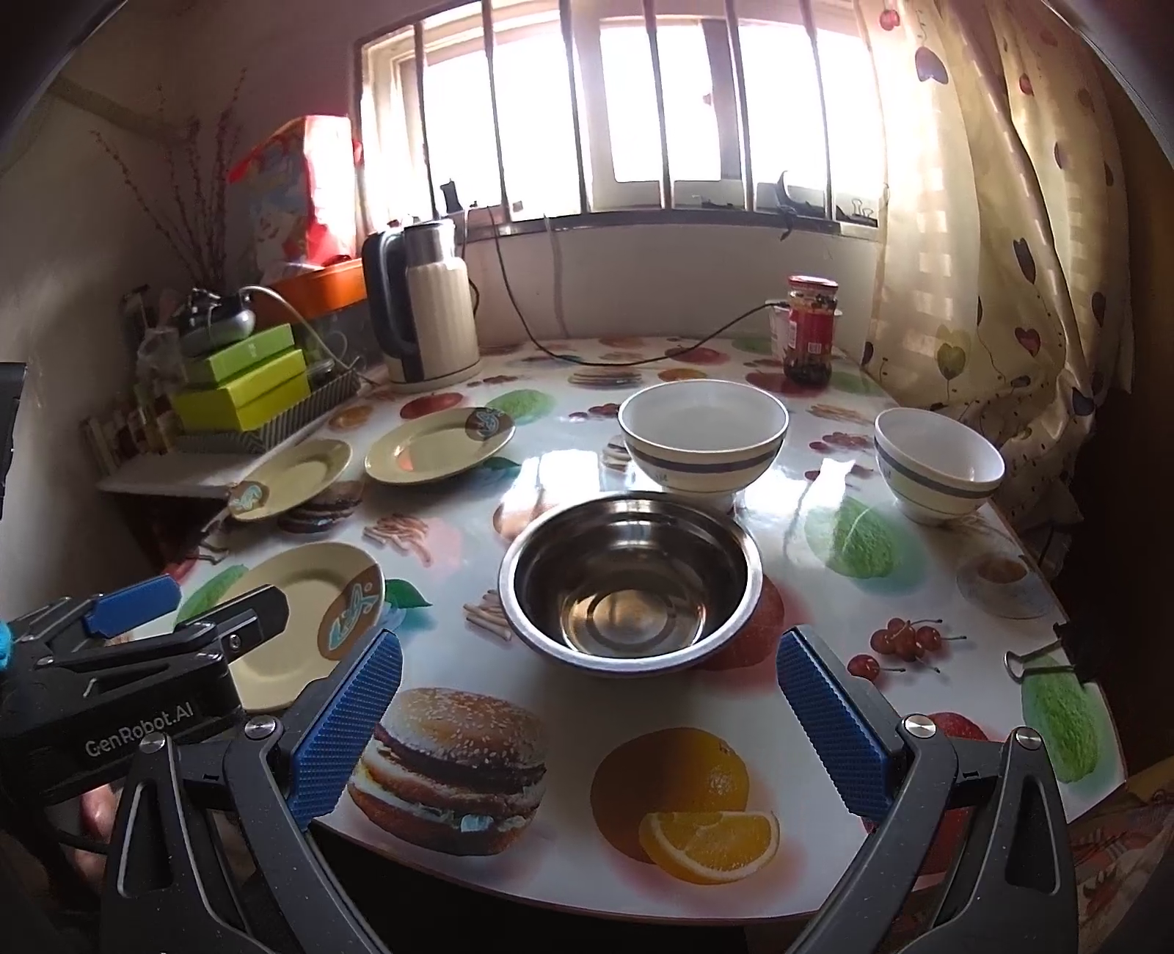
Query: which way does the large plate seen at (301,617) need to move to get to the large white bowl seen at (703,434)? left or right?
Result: Right.
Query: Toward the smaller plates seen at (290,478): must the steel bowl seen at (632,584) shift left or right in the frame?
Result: Left.
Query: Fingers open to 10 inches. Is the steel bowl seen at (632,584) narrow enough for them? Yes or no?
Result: Yes.
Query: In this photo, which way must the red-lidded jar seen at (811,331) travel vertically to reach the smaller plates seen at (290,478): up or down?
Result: Down.
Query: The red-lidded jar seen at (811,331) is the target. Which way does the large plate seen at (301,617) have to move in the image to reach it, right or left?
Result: Right.
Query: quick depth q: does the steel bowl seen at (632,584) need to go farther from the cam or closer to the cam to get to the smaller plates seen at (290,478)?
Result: Farther.
